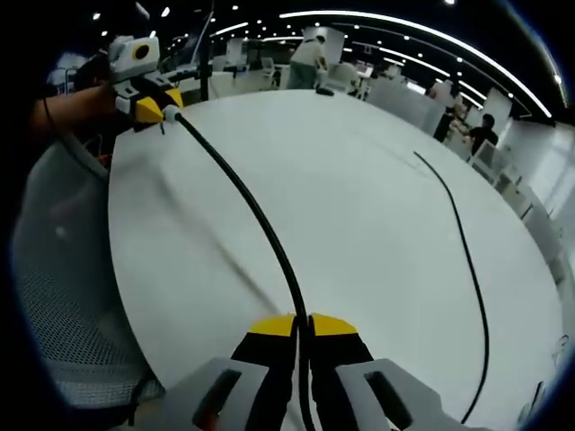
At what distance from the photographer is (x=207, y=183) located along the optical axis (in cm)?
23.9

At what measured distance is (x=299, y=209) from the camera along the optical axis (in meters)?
0.228

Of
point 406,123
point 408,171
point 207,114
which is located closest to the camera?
point 408,171

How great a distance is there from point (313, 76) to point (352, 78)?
0.776 m

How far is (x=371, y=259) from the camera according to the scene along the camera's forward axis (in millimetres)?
193

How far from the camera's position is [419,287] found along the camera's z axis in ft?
0.568

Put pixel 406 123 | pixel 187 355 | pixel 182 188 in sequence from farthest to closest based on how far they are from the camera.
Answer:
pixel 406 123
pixel 182 188
pixel 187 355

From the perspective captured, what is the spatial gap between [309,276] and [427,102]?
3.780ft

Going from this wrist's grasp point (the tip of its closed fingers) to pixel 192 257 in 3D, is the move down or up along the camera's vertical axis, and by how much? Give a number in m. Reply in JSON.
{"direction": "up", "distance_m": 0.028}

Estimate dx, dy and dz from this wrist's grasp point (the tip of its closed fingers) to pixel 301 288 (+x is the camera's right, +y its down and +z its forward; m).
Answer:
(0.002, -0.003, 0.037)

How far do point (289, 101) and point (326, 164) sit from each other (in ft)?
1.547

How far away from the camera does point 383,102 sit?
87.4cm

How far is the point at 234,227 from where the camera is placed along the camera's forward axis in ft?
0.648

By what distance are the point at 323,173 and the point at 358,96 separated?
136.71 inches

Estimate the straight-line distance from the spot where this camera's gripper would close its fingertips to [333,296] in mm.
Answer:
48

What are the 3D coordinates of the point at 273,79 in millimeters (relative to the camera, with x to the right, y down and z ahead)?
(-508, -3503, 3644)

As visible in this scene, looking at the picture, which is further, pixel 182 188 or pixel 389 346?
pixel 182 188

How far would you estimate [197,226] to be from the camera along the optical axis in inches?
7.52

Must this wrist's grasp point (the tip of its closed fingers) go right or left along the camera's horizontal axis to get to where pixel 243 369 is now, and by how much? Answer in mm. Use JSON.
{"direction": "left", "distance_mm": 22}

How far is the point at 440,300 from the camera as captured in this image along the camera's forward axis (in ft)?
0.534

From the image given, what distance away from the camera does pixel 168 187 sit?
8.92 inches

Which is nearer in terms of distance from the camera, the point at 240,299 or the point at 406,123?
the point at 240,299

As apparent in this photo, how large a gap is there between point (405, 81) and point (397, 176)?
384.0 centimetres

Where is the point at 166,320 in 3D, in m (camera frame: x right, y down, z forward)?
(-0.110, 0.084, 0.121)

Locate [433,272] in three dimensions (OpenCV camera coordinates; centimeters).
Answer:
(17.6, 6.2, 18.8)

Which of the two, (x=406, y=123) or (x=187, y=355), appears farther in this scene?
(x=406, y=123)

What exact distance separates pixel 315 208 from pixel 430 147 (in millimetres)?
665
